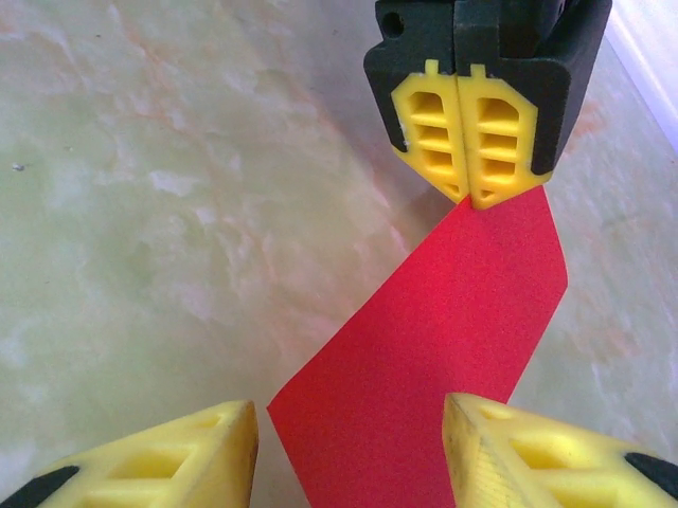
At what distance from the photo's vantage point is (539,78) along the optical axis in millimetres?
91

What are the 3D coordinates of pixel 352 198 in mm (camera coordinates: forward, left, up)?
(170, -4, 23)

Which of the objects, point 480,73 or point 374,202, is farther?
point 374,202

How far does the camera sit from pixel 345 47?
20.1cm

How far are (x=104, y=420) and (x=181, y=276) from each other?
42 mm

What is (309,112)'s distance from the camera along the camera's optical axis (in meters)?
0.173

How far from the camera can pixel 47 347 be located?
0.328 feet

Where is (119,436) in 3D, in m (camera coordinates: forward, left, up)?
(0.102, 0.056, -0.045)

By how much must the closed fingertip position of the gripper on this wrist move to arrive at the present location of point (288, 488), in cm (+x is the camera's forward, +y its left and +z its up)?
(2.7, 1.7, -3.2)

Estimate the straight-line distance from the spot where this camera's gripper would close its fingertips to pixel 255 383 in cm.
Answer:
4.2

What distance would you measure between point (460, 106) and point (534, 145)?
0.88 inches

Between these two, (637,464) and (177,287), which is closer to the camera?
(637,464)

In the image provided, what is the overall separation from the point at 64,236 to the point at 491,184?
12.5 centimetres

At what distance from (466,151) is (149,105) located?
0.103m

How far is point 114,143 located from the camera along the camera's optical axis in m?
0.125

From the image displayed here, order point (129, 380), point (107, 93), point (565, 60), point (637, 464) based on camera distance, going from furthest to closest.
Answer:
point (107, 93), point (129, 380), point (565, 60), point (637, 464)

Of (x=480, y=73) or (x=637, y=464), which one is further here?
(x=480, y=73)

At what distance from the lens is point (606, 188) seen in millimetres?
317

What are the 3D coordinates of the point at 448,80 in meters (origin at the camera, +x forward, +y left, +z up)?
(0.104, -0.027, 0.044)

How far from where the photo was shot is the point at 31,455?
0.302ft

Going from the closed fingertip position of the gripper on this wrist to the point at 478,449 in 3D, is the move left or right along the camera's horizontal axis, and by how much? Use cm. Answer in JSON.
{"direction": "right", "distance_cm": 2.2}

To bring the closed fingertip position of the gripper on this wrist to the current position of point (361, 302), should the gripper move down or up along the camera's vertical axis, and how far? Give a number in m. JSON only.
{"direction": "up", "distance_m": 0.019}

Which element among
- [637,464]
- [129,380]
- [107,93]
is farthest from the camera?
[107,93]

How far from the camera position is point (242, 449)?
82mm

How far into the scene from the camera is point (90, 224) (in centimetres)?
11.4

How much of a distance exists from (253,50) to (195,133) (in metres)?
0.052

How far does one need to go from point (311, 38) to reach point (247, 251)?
113mm
